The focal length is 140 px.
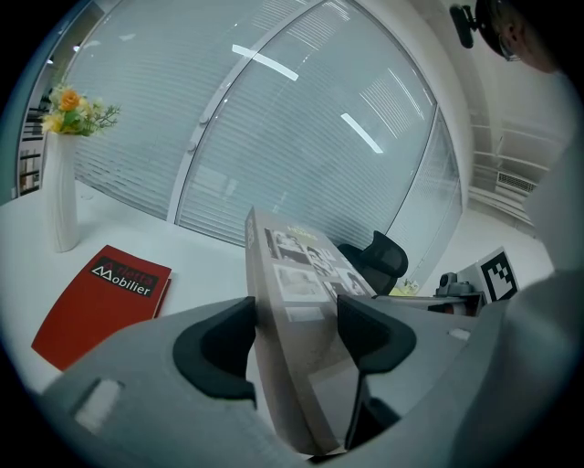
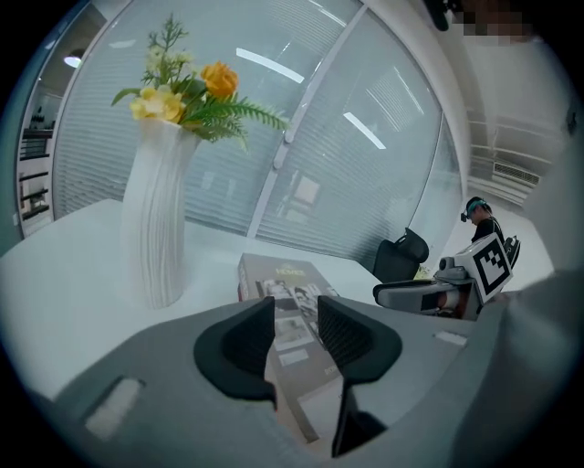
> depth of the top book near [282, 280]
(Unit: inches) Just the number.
8.9
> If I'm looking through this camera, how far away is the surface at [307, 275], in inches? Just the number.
10.5
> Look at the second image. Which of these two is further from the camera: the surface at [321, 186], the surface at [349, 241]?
surface at [349, 241]
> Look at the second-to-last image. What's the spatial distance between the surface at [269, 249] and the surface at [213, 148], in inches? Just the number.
18.7
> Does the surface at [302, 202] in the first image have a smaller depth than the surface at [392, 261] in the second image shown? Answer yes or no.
Yes
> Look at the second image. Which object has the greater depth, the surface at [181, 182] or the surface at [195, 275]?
surface at [195, 275]
